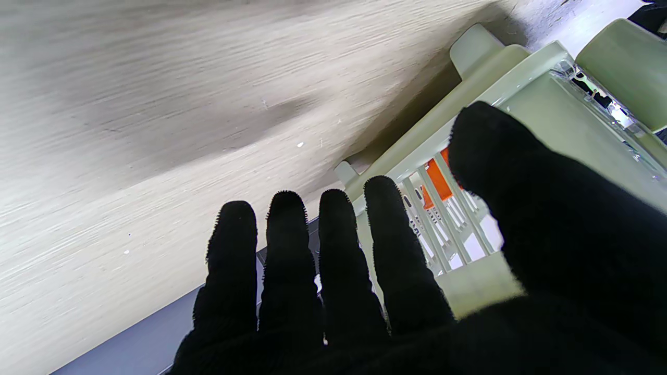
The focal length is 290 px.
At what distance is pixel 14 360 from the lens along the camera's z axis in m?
0.28

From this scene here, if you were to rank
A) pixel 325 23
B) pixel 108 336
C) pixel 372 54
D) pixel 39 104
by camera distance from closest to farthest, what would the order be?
pixel 39 104
pixel 325 23
pixel 372 54
pixel 108 336

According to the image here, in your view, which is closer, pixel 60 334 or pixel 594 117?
pixel 594 117

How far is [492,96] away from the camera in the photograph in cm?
19.5

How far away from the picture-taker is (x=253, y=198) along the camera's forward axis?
279 millimetres

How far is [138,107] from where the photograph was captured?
0.362 ft

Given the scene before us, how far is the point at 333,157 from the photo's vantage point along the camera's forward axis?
31.0cm

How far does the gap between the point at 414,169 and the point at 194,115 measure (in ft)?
0.61

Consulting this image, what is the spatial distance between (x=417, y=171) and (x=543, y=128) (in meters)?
0.10

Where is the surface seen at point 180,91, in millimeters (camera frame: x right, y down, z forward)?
(-64, -38, 116)

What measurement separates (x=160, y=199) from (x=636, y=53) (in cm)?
41.0

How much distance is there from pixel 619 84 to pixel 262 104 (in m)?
0.33

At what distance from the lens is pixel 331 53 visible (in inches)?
5.98

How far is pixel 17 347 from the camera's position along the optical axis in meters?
0.25

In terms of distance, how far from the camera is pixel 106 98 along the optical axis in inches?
3.89

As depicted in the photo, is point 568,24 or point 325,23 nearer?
point 325,23

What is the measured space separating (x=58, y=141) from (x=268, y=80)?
0.282 ft

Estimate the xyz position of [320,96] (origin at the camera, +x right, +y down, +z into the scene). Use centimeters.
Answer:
(-1.1, -5.7, 18.3)

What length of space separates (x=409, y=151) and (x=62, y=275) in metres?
0.27

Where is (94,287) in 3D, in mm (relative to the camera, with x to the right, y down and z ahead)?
(-207, 87, 239)

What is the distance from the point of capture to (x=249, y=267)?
112 millimetres

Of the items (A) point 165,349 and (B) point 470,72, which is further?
(A) point 165,349

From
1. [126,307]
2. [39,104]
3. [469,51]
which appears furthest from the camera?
[126,307]
